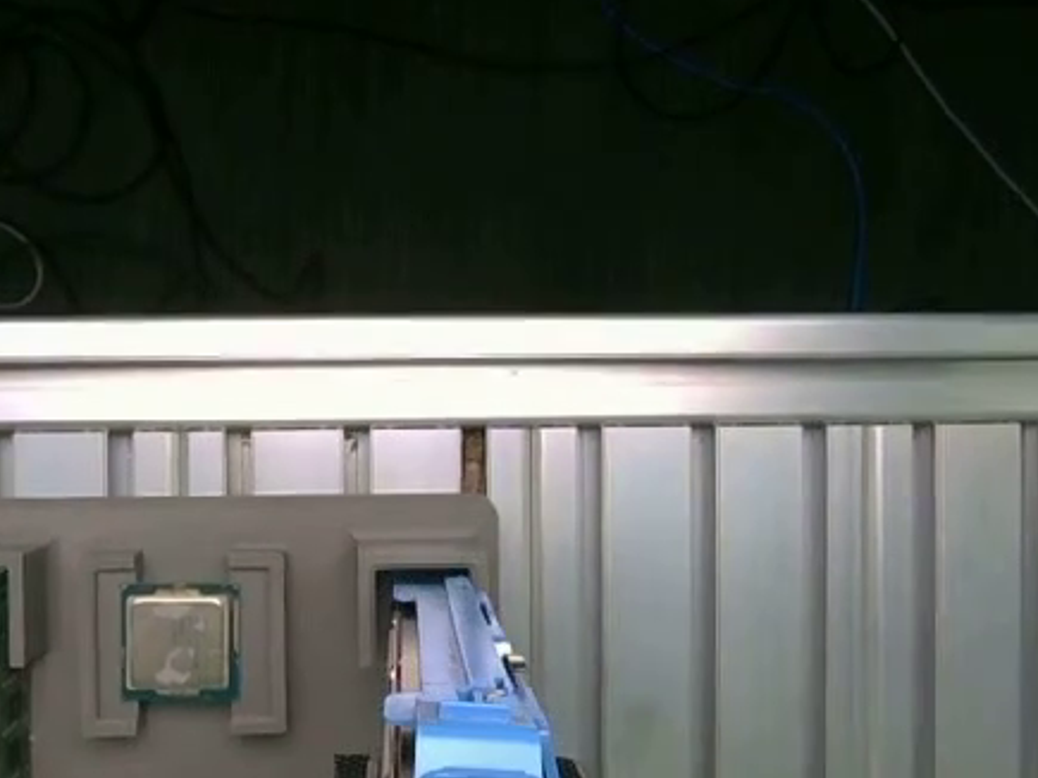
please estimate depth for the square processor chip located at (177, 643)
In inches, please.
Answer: 11.8 in
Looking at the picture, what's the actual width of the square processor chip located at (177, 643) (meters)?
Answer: 0.036 m
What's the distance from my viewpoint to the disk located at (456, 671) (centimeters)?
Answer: 17.4 cm
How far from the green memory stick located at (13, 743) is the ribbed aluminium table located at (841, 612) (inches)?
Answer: 11.1 in
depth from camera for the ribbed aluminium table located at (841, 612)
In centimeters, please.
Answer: 33.1 cm
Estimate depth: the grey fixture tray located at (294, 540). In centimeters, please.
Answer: 31.3 cm
